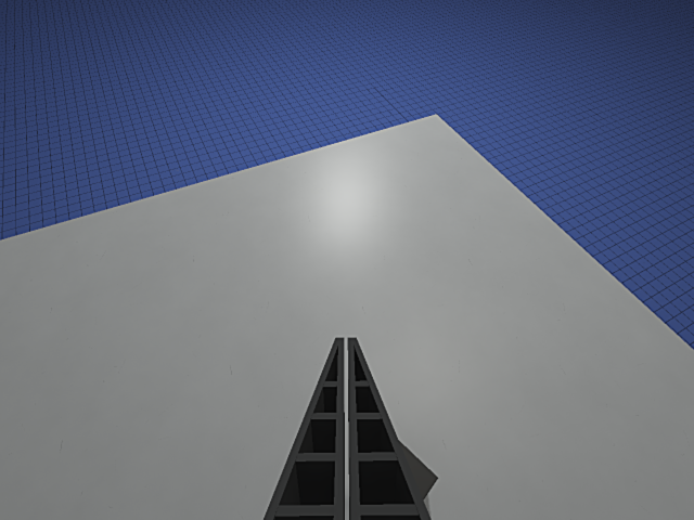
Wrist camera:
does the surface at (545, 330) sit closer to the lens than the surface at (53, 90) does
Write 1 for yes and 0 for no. 1
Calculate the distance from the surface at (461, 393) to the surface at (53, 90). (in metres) 2.408 m
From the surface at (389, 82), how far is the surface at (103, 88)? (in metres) 1.505 m
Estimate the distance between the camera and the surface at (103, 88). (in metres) 1.892 m
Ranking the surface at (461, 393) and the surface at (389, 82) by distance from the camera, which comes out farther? The surface at (389, 82)
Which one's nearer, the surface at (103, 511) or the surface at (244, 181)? The surface at (103, 511)
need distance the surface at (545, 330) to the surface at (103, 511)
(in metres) 0.474 m
